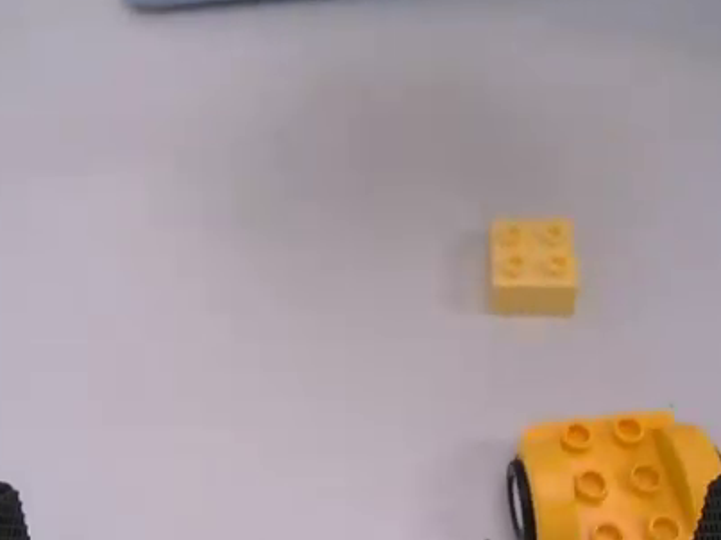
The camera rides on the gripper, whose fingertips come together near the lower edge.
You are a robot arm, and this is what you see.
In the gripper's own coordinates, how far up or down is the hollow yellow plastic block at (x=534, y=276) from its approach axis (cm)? 5.0 centimetres down
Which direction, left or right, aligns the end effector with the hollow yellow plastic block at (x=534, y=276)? right
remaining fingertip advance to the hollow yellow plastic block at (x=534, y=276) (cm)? ~16.9 centimetres
